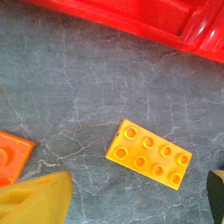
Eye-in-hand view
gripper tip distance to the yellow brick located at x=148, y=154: 0.047 meters
